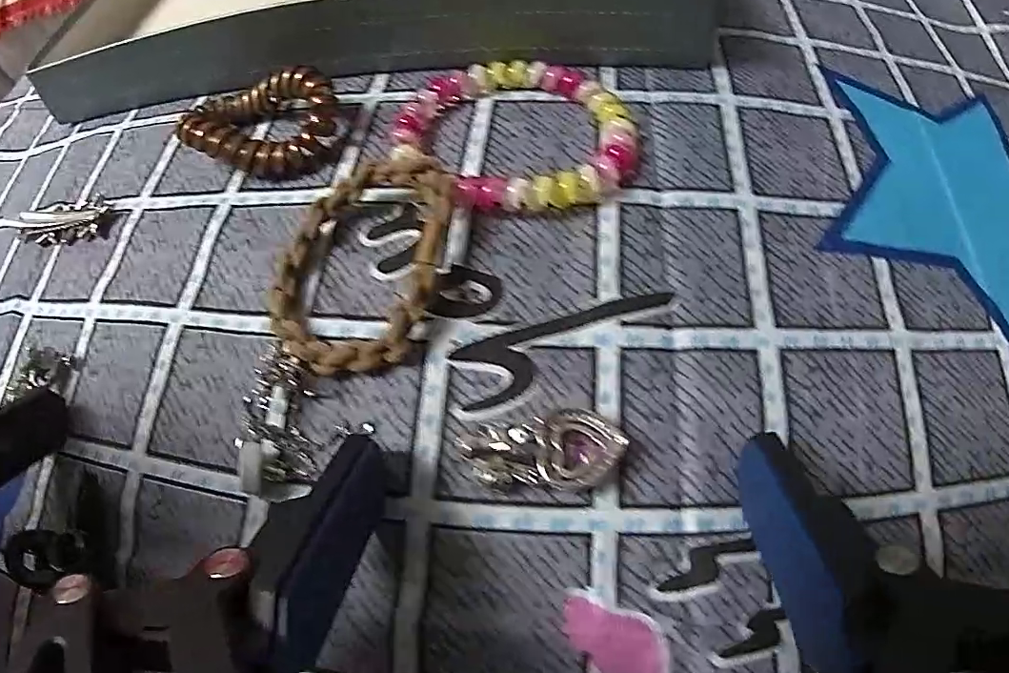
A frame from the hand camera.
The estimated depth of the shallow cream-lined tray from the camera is 166 mm.
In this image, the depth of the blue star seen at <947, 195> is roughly 162 mm.
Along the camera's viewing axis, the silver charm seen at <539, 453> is 122 mm out.
